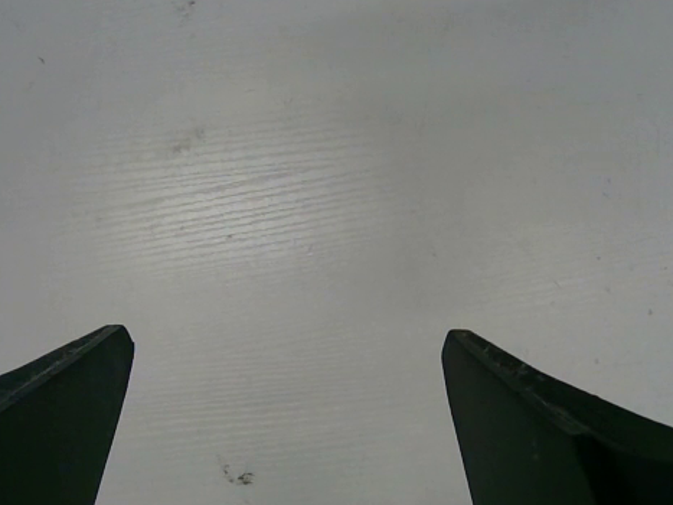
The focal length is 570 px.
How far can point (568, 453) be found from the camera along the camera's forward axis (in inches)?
3.20

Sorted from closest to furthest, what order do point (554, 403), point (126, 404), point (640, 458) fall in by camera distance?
point (640, 458)
point (554, 403)
point (126, 404)

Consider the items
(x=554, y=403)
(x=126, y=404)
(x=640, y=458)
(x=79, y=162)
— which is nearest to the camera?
(x=640, y=458)

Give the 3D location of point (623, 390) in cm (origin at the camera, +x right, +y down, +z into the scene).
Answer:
(15.0, 7.2, 29.8)

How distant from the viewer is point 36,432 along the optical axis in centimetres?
9.5

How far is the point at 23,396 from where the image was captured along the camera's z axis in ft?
0.301

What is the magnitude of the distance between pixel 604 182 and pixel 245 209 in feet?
0.652

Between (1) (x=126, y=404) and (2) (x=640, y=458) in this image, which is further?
(1) (x=126, y=404)

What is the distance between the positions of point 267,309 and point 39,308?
5.05 inches

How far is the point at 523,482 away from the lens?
9.7cm

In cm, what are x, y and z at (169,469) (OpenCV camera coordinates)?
(-8.9, 11.5, 29.0)

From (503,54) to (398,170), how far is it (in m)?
0.092

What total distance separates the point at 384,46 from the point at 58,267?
22.5cm

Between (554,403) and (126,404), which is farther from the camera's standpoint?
(126,404)

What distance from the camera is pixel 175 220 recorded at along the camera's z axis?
1.029ft

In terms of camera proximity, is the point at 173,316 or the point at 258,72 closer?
the point at 173,316

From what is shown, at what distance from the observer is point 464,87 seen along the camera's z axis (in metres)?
0.328

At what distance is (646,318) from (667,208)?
0.203 ft

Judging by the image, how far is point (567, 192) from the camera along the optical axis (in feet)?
1.040

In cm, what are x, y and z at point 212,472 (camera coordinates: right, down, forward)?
(-6.6, 11.6, 29.0)

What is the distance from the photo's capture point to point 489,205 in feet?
1.036

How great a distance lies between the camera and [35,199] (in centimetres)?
31.6

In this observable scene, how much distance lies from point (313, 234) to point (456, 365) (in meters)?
0.181
